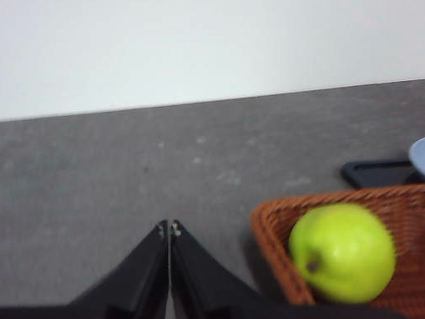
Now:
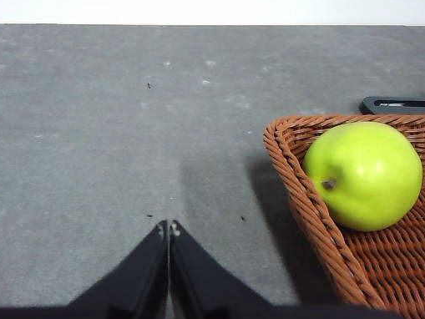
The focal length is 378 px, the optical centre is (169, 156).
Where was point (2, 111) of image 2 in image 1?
[12, 210]
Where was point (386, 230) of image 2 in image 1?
[372, 300]
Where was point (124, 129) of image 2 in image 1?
[126, 216]
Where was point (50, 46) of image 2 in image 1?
[53, 138]
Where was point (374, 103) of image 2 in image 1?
[353, 168]
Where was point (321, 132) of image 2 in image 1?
[302, 212]
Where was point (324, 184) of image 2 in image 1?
[307, 266]
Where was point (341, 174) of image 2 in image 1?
[321, 257]
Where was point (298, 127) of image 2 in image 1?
[280, 210]
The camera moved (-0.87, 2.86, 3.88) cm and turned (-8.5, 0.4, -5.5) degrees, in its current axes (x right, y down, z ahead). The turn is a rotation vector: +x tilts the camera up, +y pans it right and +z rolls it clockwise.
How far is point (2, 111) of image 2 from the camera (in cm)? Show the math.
Same point in image 1: (12, 210)
Lens distortion: small
Without the rotation = (12, 210) rotated by (8.5, -0.4, 5.5) degrees = (8, 138)
Parallax in y = 138 - 111 = 27 px
Pixels from centre = 138 - 156 = -18 px
Depth = (focal length * move down - pixels from centre * move ahead) / parallax = (378 * 2.86 - (-18) * 3.88) / 27 = (1081.08 - (-69.84)) / 27 = 1150.92 / 27 = 42.6 cm
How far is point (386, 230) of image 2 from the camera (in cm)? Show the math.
Same point in image 1: (372, 300)
Lens distortion: small
Without the rotation = (372, 300) rotated by (8.5, -0.4, 5.5) degrees = (348, 256)
Parallax in x = 348 - 386 = -38 px
Pixels from centre = 348 - 169 = 179 px
Depth = (focal length * move right - pixels from centre * move ahead) / parallax = (378 * (-0.87) - 179 * 3.88) / (-38) = (-328.86 - 694.52) / (-38) = -1023.38 / (-38) = 26.9 cm
